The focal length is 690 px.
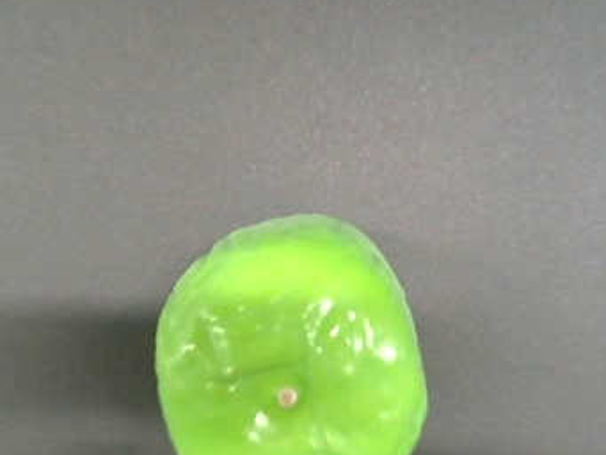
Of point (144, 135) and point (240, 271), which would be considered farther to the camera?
point (144, 135)

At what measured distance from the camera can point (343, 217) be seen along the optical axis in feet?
0.68

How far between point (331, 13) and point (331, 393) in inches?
4.68

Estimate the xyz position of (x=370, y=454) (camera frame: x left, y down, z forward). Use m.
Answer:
(-0.014, 0.047, 0.140)

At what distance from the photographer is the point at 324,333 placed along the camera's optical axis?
13.8 centimetres

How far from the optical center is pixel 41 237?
209 mm

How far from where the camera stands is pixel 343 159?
20.7cm

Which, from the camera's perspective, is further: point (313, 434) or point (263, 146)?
point (263, 146)

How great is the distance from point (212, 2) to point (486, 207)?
0.333ft

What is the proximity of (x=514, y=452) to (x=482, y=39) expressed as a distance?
0.409ft

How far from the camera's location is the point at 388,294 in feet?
0.48

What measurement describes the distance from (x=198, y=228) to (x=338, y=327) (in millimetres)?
82

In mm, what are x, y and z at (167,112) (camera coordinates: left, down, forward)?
(41, -34, 208)

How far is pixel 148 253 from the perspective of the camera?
0.21 metres

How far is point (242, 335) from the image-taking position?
0.451 ft

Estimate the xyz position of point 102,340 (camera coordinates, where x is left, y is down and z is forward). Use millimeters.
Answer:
(62, 35, 209)

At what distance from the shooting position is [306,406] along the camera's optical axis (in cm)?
13.7

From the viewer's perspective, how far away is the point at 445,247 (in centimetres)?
20.7

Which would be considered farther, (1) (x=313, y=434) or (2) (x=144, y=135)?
(2) (x=144, y=135)

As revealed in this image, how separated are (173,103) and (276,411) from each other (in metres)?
0.11

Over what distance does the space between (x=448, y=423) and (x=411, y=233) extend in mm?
59
